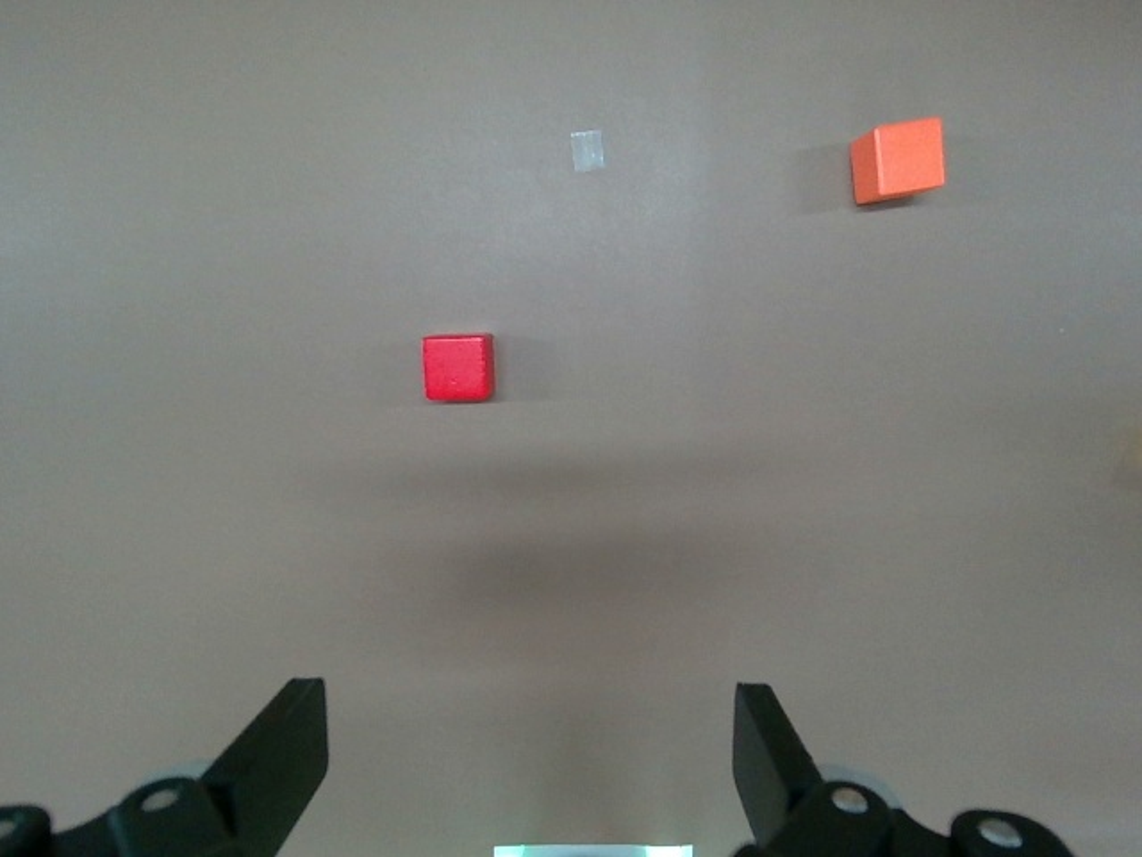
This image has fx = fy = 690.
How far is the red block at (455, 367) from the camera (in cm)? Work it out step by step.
True size: about 5.4 cm
Endpoints: (423, 367), (493, 367)
Size in the image = 493 - 423 = 70 px
Distance = focal length * true size / size in the image = 690 * 5.4 / 70 = 53.2 cm
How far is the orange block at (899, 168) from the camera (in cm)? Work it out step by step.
True size: about 5.3 cm
Endpoints: (891, 123), (904, 195)
Size in the image = sqrt((904 - 891)^2 + (195 - 123)^2) = 73 px
Distance = focal length * true size / size in the image = 690 * 5.3 / 73 = 50.1 cm
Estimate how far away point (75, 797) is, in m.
0.656
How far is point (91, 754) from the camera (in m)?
0.648
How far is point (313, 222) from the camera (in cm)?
55.8
